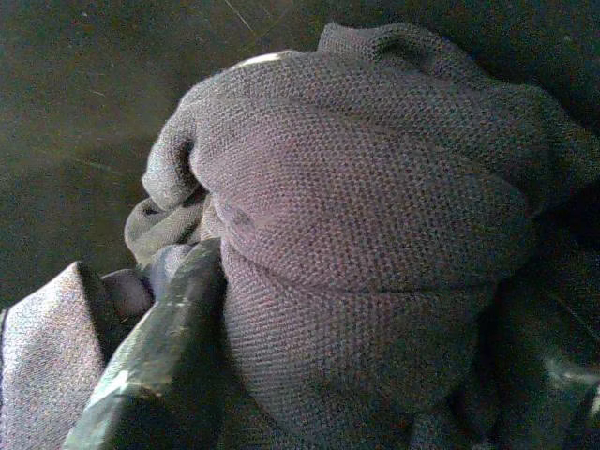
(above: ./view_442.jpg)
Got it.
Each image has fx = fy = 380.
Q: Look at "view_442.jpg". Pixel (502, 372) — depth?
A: 71 millimeters.
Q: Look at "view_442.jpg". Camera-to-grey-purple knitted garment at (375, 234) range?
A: 56 millimeters.
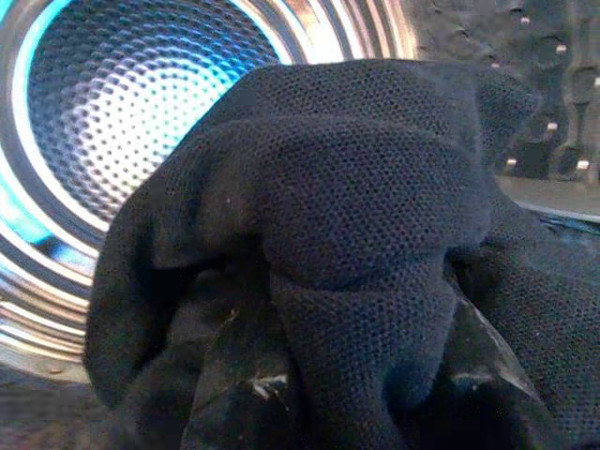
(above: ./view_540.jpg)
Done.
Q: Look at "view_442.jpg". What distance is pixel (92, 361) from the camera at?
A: 89 millimeters.
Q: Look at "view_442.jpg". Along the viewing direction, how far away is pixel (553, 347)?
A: 61 millimeters.
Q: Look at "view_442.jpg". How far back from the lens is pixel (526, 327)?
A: 66 millimeters.
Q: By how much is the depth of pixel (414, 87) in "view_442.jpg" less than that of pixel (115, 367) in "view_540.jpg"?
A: 29 millimeters.
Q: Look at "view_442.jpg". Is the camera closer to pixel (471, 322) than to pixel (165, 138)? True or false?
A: True.
